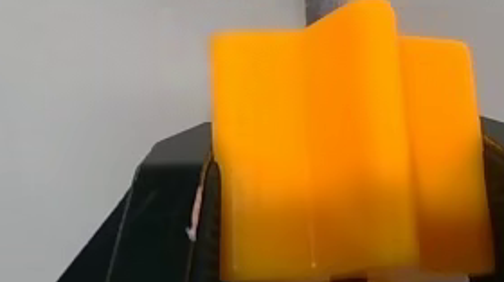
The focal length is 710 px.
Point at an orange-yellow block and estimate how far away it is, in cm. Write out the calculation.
Pixel: (344, 119)
Opposite edges: (339, 9), (358, 276)
Span in the image = sqrt((358 - 339)**2 + (276 - 9)**2) = 268 px
Physical span ~ 3.0 cm
Distance from the camera = focal length * physical span / span in the image = 710 * 3.0 / 268 = 7.9 cm
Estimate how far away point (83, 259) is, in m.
0.069
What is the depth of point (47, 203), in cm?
10.2
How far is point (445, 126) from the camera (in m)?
0.084
